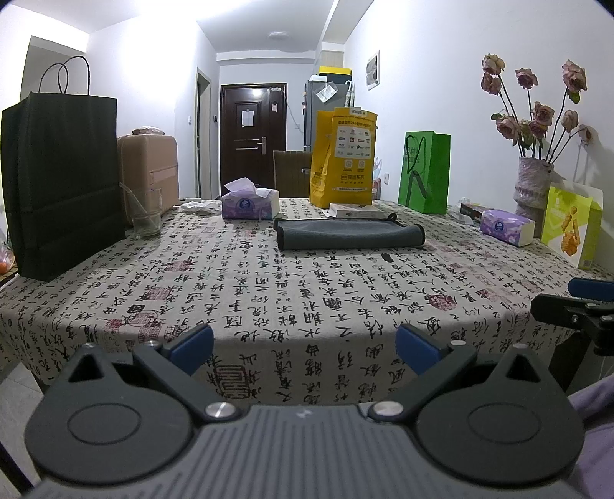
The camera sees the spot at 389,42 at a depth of 180.0 cm.
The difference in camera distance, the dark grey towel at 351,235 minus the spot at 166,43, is -173.0 cm.
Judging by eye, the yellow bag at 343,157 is 79.2 cm from the camera.
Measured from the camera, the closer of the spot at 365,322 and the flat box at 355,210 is the spot at 365,322.
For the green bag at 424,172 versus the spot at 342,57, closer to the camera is the green bag at 424,172.
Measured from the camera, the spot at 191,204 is 80.7 cm away.
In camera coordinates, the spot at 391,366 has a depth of 30.0 cm.
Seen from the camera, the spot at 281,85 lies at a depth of 434.0 cm.
